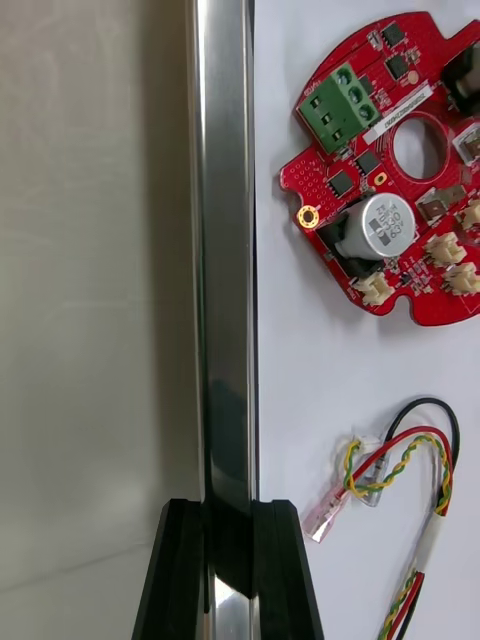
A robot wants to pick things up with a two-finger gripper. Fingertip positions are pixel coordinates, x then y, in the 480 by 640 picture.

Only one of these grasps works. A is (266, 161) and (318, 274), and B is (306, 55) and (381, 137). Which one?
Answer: B

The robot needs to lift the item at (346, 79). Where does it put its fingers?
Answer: [[310, 48], [361, 169]]

